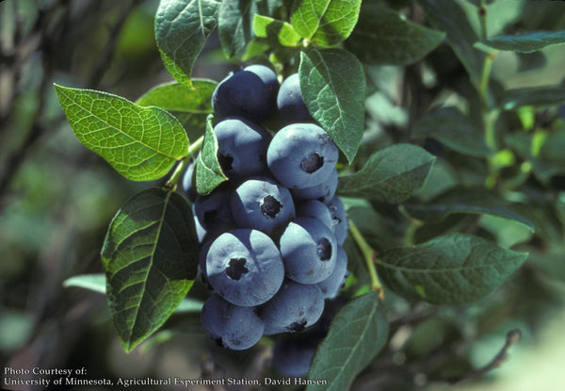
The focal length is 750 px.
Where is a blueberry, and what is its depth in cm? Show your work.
Pixel: (245, 267)
Endpoints: (216, 239), (274, 294)
Size in pixels = √((274 - 216)² + (294 - 239)²) = 80 px
Real size ≈ 1.6 cm
Distance from the camera = focal length × real size / size in pixels = 750 × 1.6 / 80 = 15.0 cm
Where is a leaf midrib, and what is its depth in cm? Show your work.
Pixel: (150, 266)
Endpoints: (127, 347), (169, 192)
Size in pixels = √((169 - 127)² + (347 - 192)²) = 161 px
Real size ≈ 3.6 cm
Distance from the camera = focal length × real size / size in pixels = 750 × 3.6 / 161 = 16.8 cm
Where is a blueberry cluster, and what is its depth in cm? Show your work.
Pixel: (268, 212)
Endpoints: (268, 68), (268, 333)
Size in pixels = 333 - 68 = 265 px
Real size ≈ 5.5 cm
Distance from the camera = focal length × real size / size in pixels = 750 × 5.5 / 265 = 15.6 cm
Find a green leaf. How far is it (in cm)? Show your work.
Pixel: (149, 262)
Endpoints: (128, 350), (164, 190)
Size in pixels = √((164 - 128)² + (350 - 190)²) = 164 px
Real size ≈ 3.5 cm
Distance from the camera = focal length × real size / size in pixels = 750 × 3.5 / 164 = 16.0 cm
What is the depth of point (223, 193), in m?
0.162
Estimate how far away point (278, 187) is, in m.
0.157
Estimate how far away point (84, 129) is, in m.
0.157
